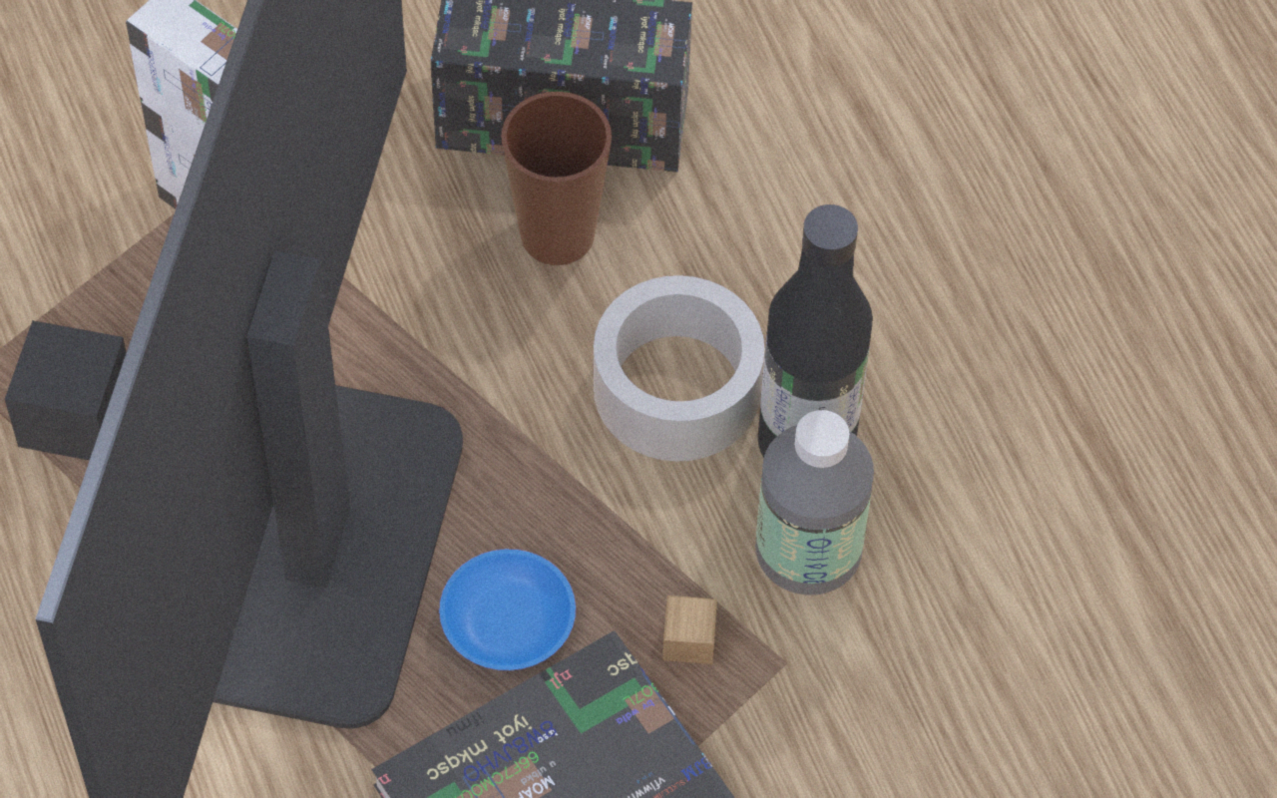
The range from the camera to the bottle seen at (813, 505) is 1.93 m.
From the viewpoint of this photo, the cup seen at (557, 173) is 2.12 m away.
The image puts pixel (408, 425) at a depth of 2.05 m.
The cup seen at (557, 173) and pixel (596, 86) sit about 0.06 m from each other.
